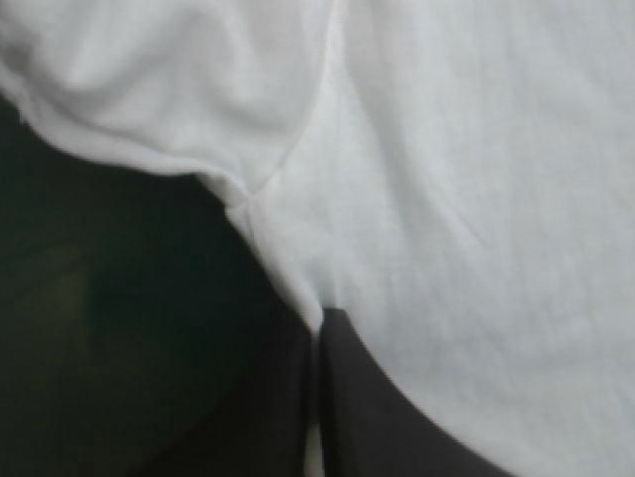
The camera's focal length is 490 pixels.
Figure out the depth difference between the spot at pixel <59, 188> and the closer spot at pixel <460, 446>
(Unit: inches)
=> Approximately 1.4 inches.
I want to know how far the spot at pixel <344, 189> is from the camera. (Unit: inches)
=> Approximately 4.4 inches.
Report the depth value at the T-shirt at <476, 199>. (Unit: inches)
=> Approximately 4.6 inches.
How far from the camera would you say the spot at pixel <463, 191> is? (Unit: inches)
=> Approximately 4.5 inches.
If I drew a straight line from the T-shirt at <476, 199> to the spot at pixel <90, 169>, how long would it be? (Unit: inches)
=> Approximately 3.4 inches.
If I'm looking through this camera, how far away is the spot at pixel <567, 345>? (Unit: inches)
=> Approximately 4.8 inches.
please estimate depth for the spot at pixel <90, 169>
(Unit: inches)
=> Approximately 4.1 inches.
